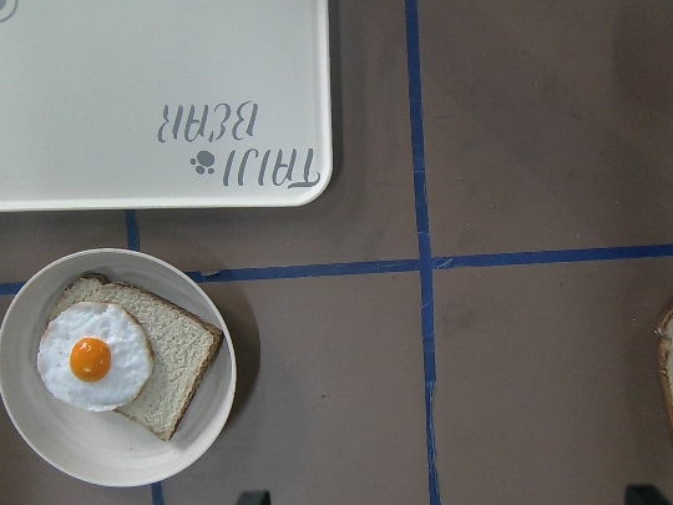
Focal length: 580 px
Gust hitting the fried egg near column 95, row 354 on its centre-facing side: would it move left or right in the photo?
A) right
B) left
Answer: B)
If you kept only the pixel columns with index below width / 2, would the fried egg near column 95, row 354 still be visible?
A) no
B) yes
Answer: B)
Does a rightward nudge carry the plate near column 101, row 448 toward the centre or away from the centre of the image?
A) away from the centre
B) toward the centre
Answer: B)
